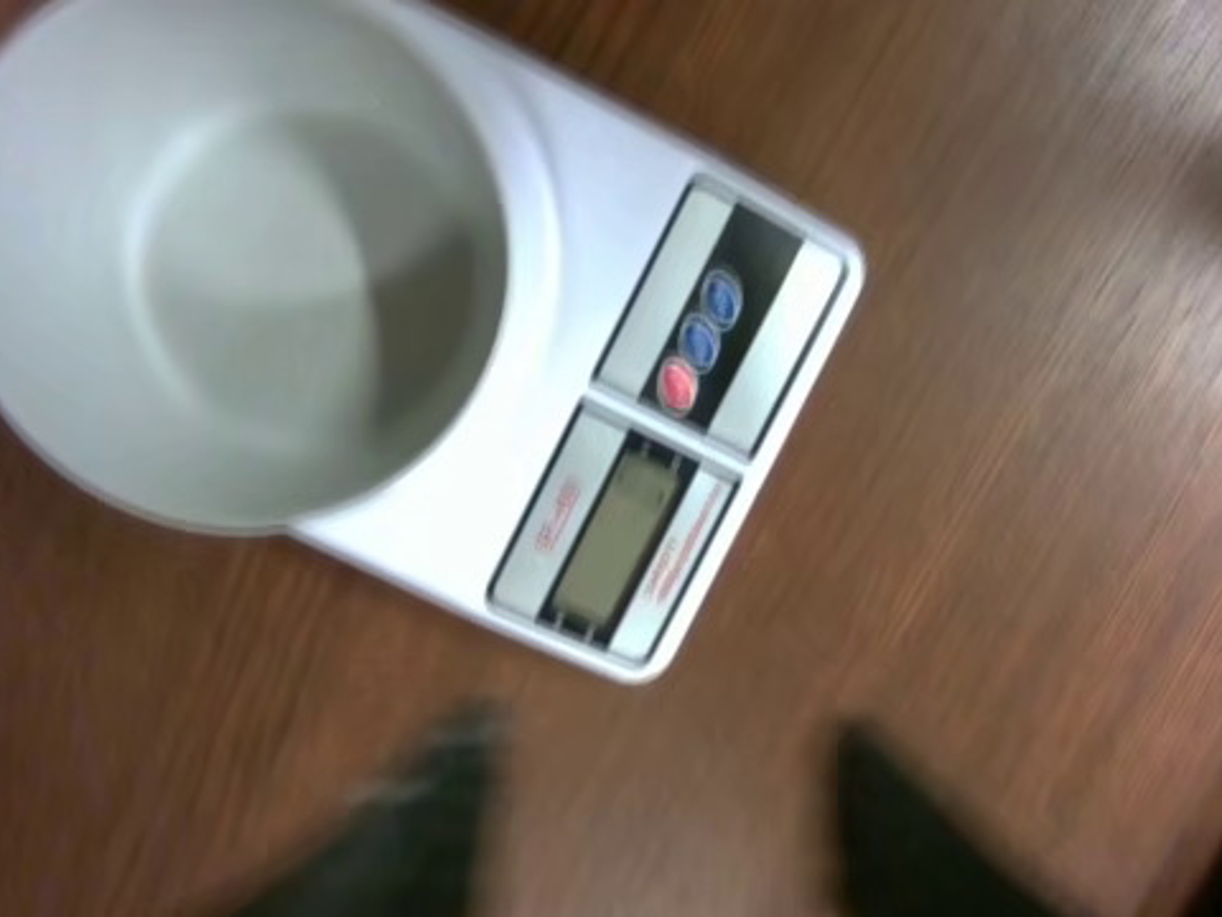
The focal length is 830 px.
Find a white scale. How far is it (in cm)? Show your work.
Position in the image: (558, 523)
Opposite edges: (408, 590), (643, 121)
Size in the image = √((643 − 408)² + (590 − 121)²) = 525 px
Physical size ≈ 15.4 cm
Distance = focal length × physical size / size in the image = 830 × 15.4 / 525 = 24.3 cm
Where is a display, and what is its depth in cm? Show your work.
Position in the image: (642, 485)
Opposite edges: (578, 617), (656, 462)
Size in the image = √((656 − 578)² + (617 − 462)²) = 174 px
Physical size ≈ 5.3 cm
Distance = focal length × physical size / size in the image = 830 × 5.3 / 174 = 25.3 cm
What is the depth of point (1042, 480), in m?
0.279
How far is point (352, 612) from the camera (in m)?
0.270
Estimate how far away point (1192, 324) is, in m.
0.276
